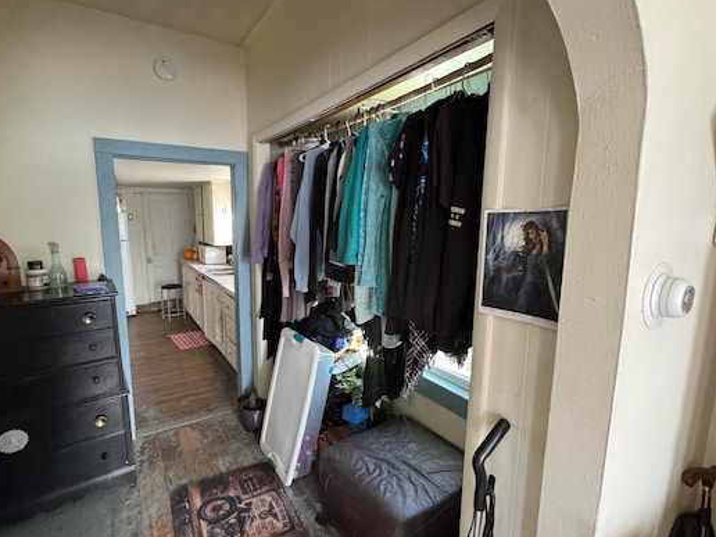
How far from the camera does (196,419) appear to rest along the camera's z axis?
2554mm

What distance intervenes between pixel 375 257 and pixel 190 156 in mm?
1710

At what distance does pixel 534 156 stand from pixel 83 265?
2.38 m

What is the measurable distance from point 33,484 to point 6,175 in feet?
5.33

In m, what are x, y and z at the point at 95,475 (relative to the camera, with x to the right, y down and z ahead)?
(-1.43, 1.12, 1.79)

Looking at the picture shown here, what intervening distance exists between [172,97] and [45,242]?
46.3 inches

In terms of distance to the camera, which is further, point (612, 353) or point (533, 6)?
point (533, 6)

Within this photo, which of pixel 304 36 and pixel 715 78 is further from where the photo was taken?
pixel 304 36

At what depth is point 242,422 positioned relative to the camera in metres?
2.50

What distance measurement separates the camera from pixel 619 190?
61 centimetres

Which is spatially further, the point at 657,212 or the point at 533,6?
the point at 533,6

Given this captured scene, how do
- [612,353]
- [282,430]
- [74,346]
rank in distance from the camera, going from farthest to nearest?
1. [282,430]
2. [74,346]
3. [612,353]

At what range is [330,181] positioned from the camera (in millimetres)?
1574

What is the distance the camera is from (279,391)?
2173 millimetres

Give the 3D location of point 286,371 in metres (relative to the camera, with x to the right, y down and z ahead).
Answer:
(-0.45, 0.64, 2.14)

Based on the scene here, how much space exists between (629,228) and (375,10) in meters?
1.16

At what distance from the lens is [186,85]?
2.27 metres

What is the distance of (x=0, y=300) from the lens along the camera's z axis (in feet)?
5.13

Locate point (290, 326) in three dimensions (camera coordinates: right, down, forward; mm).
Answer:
(-464, 397, 2324)

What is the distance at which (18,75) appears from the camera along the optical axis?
180cm

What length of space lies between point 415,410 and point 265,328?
119cm

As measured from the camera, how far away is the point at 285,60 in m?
1.91

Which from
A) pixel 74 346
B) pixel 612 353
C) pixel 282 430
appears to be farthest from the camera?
pixel 282 430
